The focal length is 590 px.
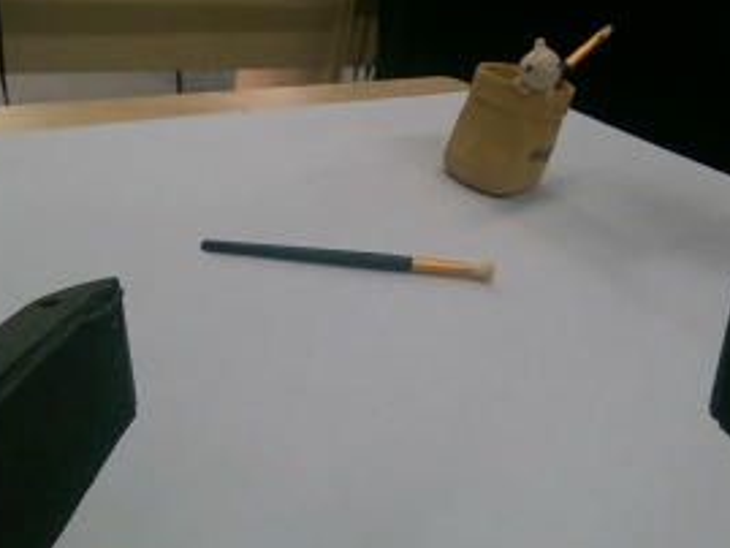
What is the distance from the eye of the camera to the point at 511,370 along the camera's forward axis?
0.27 metres

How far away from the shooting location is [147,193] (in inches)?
13.31

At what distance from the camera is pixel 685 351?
0.31m

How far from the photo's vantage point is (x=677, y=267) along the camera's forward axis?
393mm

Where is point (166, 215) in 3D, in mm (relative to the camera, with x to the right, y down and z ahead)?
(-108, -32, 321)

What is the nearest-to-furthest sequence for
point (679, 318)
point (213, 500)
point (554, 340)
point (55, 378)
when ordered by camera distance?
point (55, 378)
point (213, 500)
point (554, 340)
point (679, 318)

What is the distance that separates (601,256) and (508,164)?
9.0 cm

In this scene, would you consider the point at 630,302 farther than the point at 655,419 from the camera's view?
Yes

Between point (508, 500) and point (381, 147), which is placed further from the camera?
point (381, 147)

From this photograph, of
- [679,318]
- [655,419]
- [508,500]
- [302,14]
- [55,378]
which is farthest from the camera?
[302,14]

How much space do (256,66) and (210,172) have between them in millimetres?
1619

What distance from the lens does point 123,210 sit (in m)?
0.32

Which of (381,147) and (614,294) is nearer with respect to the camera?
(614,294)

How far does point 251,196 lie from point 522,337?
0.590 ft

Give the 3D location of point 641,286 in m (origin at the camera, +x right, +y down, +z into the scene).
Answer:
(0.170, 0.008, 0.361)

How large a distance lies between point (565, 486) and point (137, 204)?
256mm

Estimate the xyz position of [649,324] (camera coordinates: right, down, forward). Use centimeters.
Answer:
(15.7, 2.8, 32.4)

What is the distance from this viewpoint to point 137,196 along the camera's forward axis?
1.089 feet

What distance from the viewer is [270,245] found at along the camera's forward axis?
0.31 m

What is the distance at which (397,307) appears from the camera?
29.0 centimetres

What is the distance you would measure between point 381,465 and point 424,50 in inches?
59.48

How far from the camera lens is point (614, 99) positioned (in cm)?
106.2

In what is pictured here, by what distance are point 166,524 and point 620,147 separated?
561 millimetres
